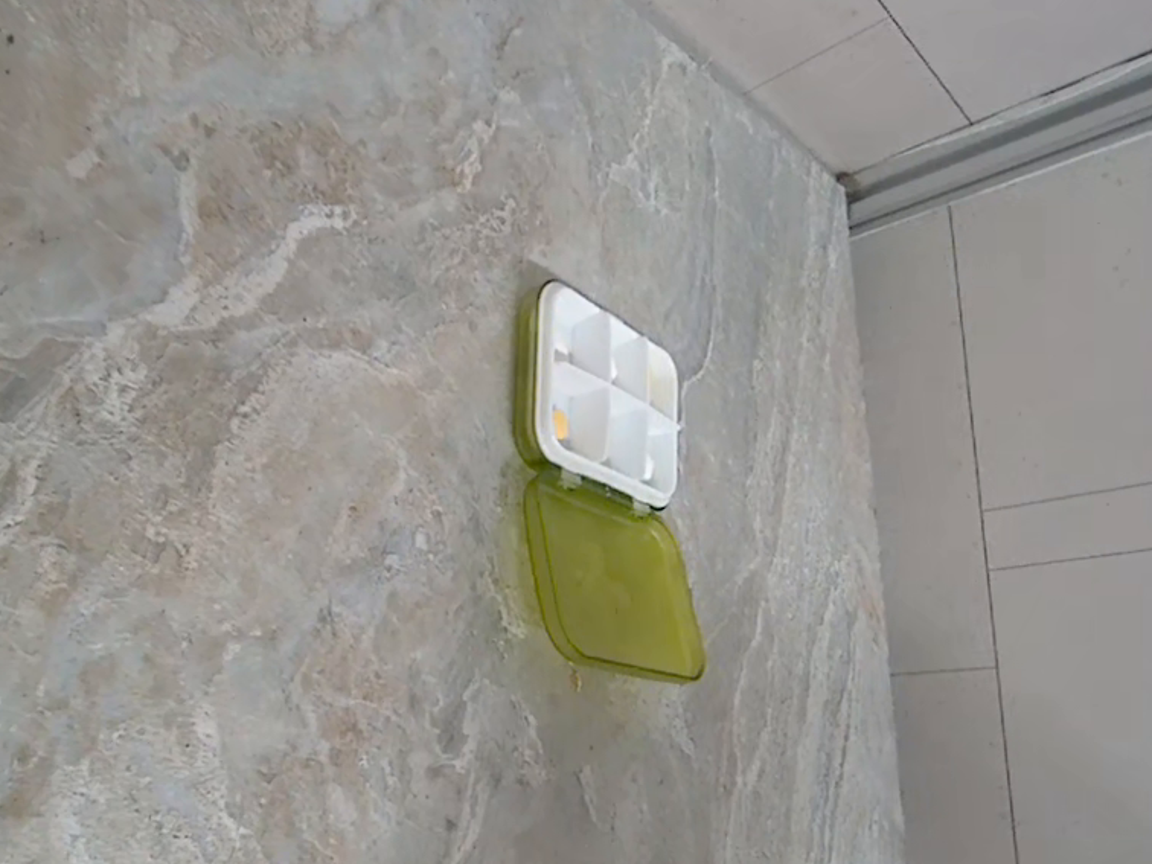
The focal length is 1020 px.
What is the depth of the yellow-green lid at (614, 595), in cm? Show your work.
True size ≈ 6.9 cm
Endpoints: (590, 485), (631, 672)
Apparent size = √((631 − 590)² + (672 − 485)²) = 191 px
Distance = focal length × true size ÷ apparent size = 1020 × 6.9 ÷ 191 = 36.8 cm
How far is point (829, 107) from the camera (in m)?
0.613
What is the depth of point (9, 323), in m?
0.241
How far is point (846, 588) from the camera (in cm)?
59.6
